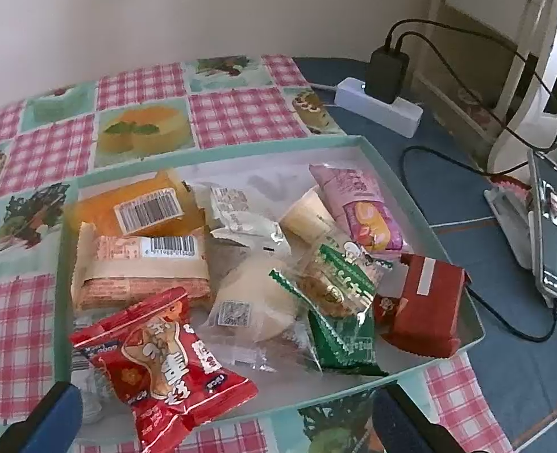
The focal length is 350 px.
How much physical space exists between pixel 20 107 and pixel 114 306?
1.364 ft

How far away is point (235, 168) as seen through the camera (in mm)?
336

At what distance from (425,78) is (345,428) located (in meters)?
0.609

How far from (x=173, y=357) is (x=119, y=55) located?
1.651 feet

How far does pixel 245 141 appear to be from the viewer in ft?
1.236

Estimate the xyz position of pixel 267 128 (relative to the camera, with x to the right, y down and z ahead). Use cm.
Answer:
(-1.0, -11.4, 39.9)

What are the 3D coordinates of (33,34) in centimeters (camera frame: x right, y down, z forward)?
(-35.4, -32.2, 38.5)

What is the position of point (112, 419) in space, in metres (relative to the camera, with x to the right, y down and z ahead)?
(-0.104, 0.122, 0.180)

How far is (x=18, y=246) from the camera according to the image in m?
0.265

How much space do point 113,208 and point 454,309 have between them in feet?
0.823

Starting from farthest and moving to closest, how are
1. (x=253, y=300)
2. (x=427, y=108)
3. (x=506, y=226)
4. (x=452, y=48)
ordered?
(x=452, y=48) → (x=427, y=108) → (x=506, y=226) → (x=253, y=300)

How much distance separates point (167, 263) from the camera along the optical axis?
0.215 meters

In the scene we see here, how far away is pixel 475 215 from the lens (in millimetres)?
349

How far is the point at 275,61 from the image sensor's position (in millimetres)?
509

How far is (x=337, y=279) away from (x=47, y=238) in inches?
10.16

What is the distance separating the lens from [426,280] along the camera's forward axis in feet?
0.741

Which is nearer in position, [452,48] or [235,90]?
[235,90]

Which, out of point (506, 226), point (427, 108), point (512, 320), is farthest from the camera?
point (427, 108)

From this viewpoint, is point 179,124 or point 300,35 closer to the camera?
point 179,124

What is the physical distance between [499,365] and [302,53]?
0.541 metres

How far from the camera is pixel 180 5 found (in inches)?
17.54

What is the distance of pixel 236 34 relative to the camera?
506 millimetres

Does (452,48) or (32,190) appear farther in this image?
(452,48)
